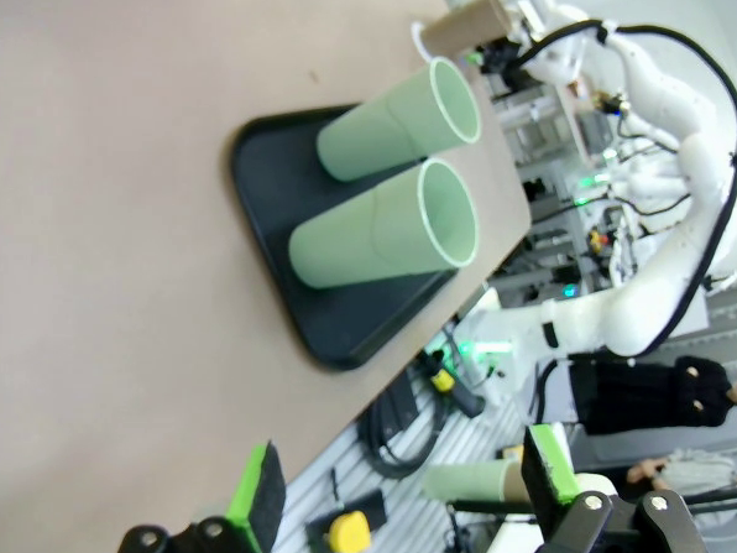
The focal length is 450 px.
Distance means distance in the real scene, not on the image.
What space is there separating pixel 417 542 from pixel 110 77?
2.640 ft

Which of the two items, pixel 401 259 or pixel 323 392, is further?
pixel 323 392

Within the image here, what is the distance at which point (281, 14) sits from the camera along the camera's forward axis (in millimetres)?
470

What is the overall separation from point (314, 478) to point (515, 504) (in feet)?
1.00

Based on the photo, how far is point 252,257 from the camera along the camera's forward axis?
390 millimetres

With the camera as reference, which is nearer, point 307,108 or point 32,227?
point 32,227

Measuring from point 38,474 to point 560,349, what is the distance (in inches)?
33.94

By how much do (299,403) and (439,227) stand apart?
0.20 meters

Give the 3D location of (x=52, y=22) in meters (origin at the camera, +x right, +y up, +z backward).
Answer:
(-0.259, 0.209, -0.260)

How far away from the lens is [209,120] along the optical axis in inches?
14.78

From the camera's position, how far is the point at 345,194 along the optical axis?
496 mm

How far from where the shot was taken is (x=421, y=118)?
0.38 meters

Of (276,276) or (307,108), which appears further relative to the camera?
(307,108)

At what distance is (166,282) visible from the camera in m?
0.32

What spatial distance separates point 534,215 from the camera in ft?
7.40

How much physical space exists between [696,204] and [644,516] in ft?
2.70

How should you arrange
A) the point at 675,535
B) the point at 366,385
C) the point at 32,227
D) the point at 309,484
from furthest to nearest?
the point at 309,484 → the point at 366,385 → the point at 32,227 → the point at 675,535

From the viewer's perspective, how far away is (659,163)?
6.452ft

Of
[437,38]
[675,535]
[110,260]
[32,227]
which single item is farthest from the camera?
[437,38]

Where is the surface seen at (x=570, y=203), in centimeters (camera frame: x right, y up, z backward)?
(101.2, 36.7, -209.0)

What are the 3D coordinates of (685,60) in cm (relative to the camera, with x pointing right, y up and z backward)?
(304.0, 208.8, -319.0)

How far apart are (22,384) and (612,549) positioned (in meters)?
0.32

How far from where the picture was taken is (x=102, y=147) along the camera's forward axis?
29.3 centimetres
